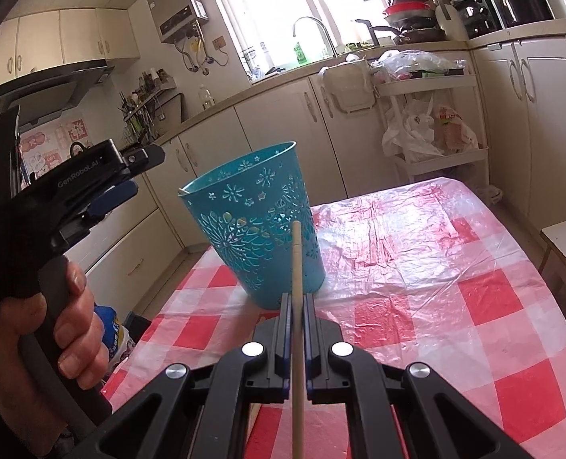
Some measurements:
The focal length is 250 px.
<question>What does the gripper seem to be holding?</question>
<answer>It seems to be holding a thin wooden stick between its black jaws.</answer>
<question>How far is pixel (208, 100) away from the teal basket at (256, 229), in centimetres? Round it.</question>
<answer>162 cm</answer>
<question>Distance, pixel (467, 148) to pixel (131, 68), in centimetres? Round it.</question>
<answer>237 cm</answer>
<question>How far is pixel (470, 266) from the slick plastic-covered checked bench at (436, 293), in centimetres? Round it.</question>
<answer>5 cm</answer>
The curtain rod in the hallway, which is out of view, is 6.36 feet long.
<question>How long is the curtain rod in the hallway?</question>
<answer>6.36 feet</answer>
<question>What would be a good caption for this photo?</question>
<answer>A gripper with a wooden stick in front of a teal flower-patterned bin in a kitchen.</answer>
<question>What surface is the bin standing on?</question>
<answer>It stands on a table with a shiny red and white checked covering.</answer>
